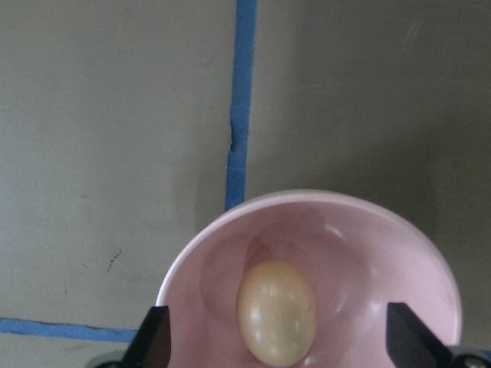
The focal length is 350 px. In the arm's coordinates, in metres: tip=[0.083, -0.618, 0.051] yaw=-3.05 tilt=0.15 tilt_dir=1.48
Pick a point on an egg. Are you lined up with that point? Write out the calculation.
Egg: at (277, 308)
Going straight down, the gripper lands at: (272, 285)
Gap right in the picture: about 0.003 m
Gap up in the picture: about -0.011 m
Picture right, in the arm's axes = (cos(yaw), sin(yaw)) = (cos(-3.05), sin(-3.05)) = (-0.996, -0.091)
Picture up, in the arm's axes = (-sin(yaw), cos(yaw)) = (0.091, -0.996)
Move = gap right * picture right + gap up * picture up = 0.003 * (-0.996, -0.091) + (-0.011) * (0.091, -0.996) = (-0.004, 0.011) m
Target = tip + move = (0.083, -0.618) + (-0.004, 0.011) = (0.079, -0.607) m
Length of the move = sqrt((-0.004)^2 + 0.011^2) = 0.012 m
Lined up (within 0.02 m)? 0.012 < 0.02, so yes
